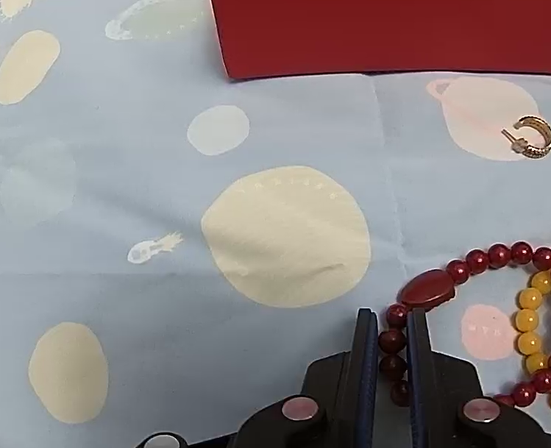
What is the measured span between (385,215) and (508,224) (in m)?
0.043

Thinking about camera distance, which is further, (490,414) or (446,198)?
(446,198)

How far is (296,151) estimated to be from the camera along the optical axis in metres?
0.160

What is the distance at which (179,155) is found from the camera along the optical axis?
16.5 centimetres

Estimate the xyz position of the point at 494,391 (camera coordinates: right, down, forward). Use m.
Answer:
(0.063, 0.052, 0.117)

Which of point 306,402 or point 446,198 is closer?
point 306,402

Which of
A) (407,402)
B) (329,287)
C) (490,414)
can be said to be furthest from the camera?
(329,287)

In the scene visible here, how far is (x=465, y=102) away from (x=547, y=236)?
2.44 inches

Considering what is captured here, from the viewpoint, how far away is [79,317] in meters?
0.143

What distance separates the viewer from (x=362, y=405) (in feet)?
0.262

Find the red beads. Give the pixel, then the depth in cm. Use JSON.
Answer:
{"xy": [468, 322], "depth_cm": 12.7}

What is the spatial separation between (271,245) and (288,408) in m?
0.073

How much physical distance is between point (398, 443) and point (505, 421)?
0.188 feet

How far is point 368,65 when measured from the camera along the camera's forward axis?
168 millimetres

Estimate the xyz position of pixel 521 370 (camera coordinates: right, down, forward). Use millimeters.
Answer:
(73, 46, 118)

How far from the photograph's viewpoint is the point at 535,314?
12.2 centimetres

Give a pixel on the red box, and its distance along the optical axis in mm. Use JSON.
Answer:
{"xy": [464, 34], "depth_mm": 149}

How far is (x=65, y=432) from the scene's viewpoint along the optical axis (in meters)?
0.126

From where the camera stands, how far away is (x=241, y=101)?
173 millimetres

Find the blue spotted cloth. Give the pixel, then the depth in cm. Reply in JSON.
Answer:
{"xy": [96, 182], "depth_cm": 16.5}
